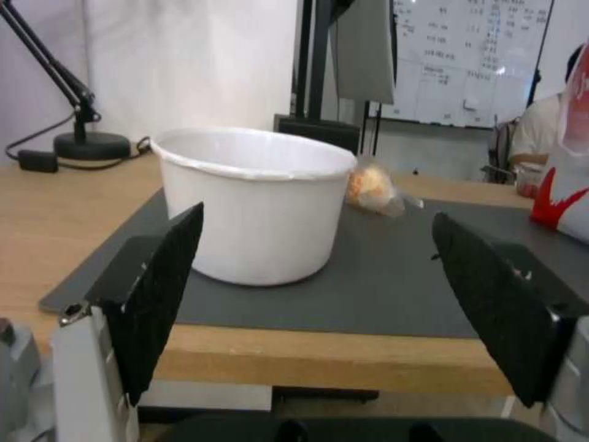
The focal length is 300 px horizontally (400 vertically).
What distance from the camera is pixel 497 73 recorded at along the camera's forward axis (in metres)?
2.779

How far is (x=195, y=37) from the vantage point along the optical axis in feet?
2.487

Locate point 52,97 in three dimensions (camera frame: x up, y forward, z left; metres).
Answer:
(0.233, 0.733, 0.606)

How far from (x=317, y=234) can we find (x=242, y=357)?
0.114 meters

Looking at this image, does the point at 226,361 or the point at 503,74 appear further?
the point at 503,74

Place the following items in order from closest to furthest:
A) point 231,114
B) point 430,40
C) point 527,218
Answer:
point 527,218 < point 231,114 < point 430,40

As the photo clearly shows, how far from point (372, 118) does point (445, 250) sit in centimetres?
290.3

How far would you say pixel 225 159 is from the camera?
42.5 centimetres

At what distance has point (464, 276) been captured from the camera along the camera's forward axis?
10.8 cm

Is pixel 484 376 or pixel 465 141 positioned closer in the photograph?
pixel 484 376

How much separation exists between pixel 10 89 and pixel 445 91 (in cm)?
304.5

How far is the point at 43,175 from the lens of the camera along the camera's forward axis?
0.487 m

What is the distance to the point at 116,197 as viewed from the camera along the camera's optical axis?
1.482 ft

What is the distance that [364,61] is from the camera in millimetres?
1821

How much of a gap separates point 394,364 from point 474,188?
71.6cm

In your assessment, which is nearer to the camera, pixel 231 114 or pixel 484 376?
pixel 484 376

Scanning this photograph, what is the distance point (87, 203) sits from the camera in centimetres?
41.7

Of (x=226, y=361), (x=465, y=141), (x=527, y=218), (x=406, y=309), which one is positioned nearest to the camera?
(x=226, y=361)

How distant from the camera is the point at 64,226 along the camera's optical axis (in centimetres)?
35.5

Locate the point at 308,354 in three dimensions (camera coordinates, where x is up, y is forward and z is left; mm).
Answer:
(-78, 233, -11)

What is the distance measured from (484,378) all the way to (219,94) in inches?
29.40

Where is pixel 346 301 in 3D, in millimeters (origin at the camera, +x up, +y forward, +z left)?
(-58, 292, -51)

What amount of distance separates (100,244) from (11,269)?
2.89 inches
